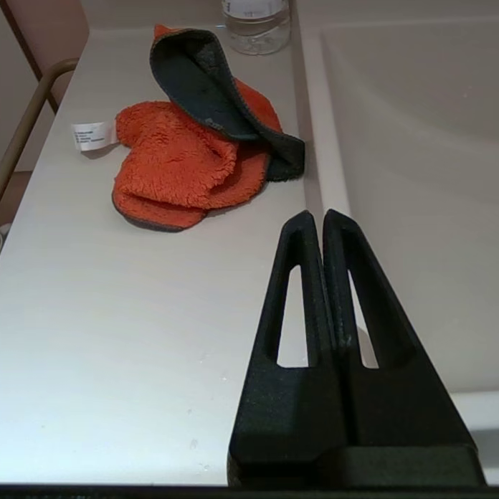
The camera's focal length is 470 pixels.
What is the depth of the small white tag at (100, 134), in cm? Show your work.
Real span ≈ 3.2 cm
Opposite edges: (74, 138), (115, 132)
Span in pixels = √((115 - 74)² + (138 - 132)²) = 41 px
Distance from the camera = focal length · real span / span in pixels = 470 · 3.2 / 41 = 36.7 cm
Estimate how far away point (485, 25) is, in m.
0.403
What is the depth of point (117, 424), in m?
0.253
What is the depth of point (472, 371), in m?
0.311
